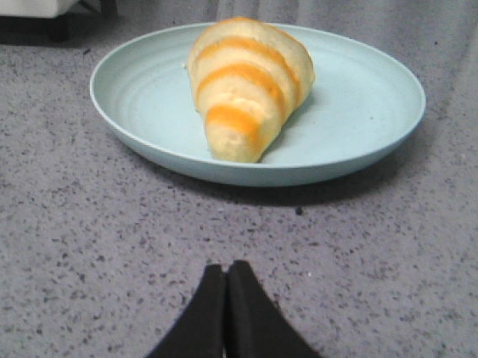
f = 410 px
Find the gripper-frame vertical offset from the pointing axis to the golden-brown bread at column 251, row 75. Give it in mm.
Move 44 millimetres up.

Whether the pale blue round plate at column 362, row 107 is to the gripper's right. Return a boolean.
True

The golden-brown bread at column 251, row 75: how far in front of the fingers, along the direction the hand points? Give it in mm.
140 millimetres or so.

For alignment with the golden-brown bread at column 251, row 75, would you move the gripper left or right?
Right!

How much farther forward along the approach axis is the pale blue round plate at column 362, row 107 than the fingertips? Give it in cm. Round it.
Still 18 centimetres.

